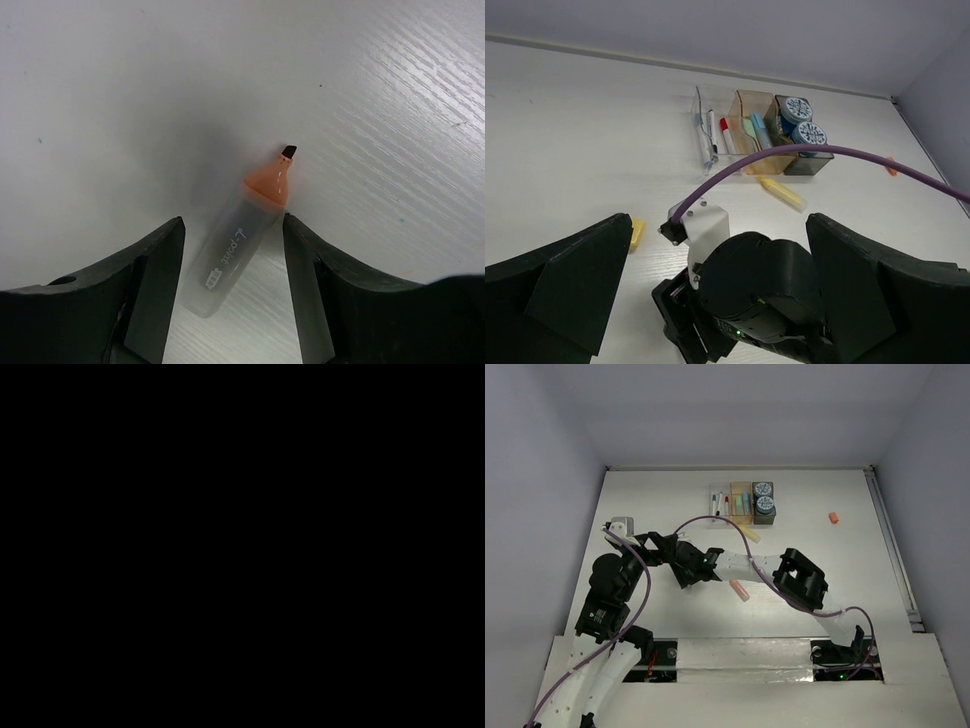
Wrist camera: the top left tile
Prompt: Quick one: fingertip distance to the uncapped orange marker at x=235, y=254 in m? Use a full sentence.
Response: From the end effector fingertips to the uncapped orange marker at x=235, y=254 it is 0.016 m.

